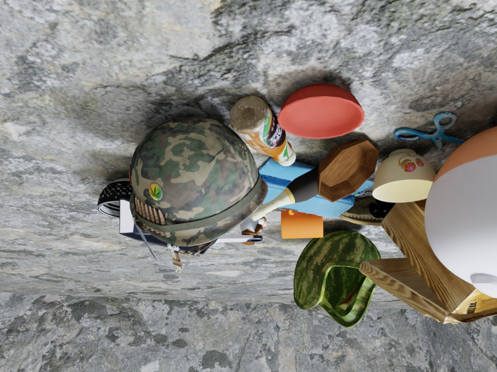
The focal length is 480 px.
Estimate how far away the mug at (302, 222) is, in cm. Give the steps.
Opposite edges: (280, 224), (323, 224)
True span ~ 9.9 cm
Span in the image = 323 - 280 = 43 px
Distance from the camera = focal length * true span / span in the image = 480 * 9.9 / 43 = 110.5 cm
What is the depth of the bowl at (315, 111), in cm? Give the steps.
Opposite edges: (277, 115), (364, 115)
True span ~ 12.3 cm
Span in the image = 364 - 277 = 87 px
Distance from the camera = focal length * true span / span in the image = 480 * 12.3 / 87 = 67.9 cm
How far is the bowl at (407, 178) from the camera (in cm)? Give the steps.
Opposite edges: (375, 175), (435, 175)
True span ~ 10.8 cm
Span in the image = 435 - 375 = 60 px
Distance from the camera = focal length * true span / span in the image = 480 * 10.8 / 60 = 86.4 cm
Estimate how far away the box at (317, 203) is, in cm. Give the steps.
Opposite edges: (259, 168), (363, 192)
True span ~ 21.7 cm
Span in the image = sqrt((363 - 259)**2 + (192 - 168)**2) = 107 px
Distance from the camera = focal length * true span / span in the image = 480 * 21.7 / 107 = 97.3 cm
